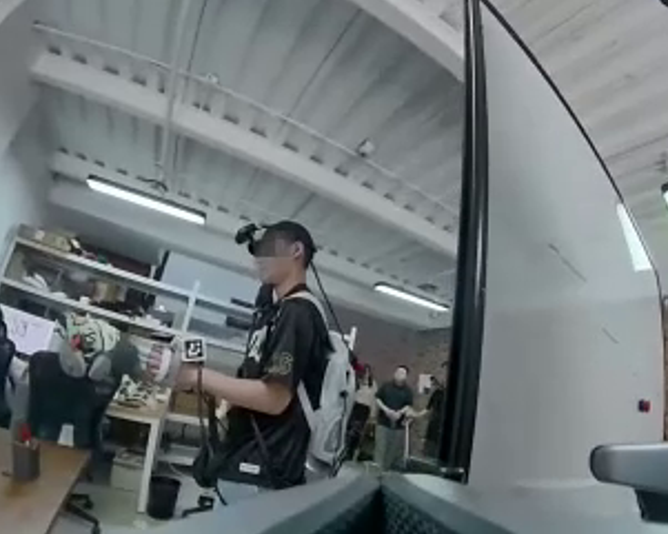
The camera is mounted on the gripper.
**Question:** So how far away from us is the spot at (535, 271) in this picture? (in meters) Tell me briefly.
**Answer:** The camera is separated from the spot at (535, 271) by 0.295 meters.

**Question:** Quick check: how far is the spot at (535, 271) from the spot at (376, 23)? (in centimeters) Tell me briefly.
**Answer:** The distance of the spot at (535, 271) from the spot at (376, 23) is about 198.3 centimeters.

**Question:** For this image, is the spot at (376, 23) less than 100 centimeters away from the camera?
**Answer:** no

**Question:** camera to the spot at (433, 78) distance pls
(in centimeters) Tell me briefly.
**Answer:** Seen from the camera, the spot at (433, 78) lies at a depth of 195.5 centimeters.

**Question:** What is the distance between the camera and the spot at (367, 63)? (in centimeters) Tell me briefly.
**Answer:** The z-distance from the camera to the spot at (367, 63) is 197.3 centimeters.

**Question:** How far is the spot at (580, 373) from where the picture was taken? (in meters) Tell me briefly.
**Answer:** From where the picture was taken, the spot at (580, 373) is about 0.321 meters away.

